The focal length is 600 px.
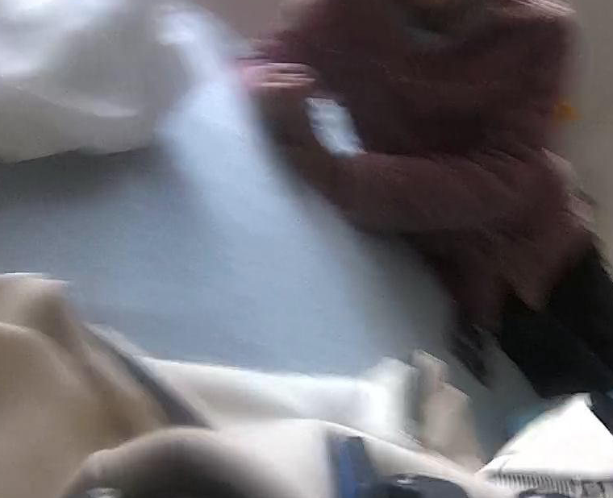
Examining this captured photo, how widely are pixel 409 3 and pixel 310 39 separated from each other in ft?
0.52

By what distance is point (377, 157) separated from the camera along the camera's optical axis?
75.3 centimetres

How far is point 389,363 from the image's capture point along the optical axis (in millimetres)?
539

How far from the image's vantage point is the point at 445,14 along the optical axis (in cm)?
73.9

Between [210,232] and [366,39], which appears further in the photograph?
[366,39]

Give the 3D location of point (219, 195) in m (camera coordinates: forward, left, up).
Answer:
(0.507, 0.073, 0.046)

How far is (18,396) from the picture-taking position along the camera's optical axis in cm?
20.5

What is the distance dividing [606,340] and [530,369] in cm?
16.6

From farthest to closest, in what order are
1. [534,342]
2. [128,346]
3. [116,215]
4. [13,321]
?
[534,342] → [116,215] → [128,346] → [13,321]

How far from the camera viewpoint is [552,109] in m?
0.76

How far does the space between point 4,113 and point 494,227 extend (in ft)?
2.33

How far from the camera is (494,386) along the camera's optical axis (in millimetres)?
731

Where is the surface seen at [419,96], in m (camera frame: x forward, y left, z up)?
(0.784, -0.151, 0.208)

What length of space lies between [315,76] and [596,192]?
1.64 m

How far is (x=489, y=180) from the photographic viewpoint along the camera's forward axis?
76.2 centimetres

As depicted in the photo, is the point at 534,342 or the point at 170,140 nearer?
the point at 170,140

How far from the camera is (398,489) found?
3.99 inches
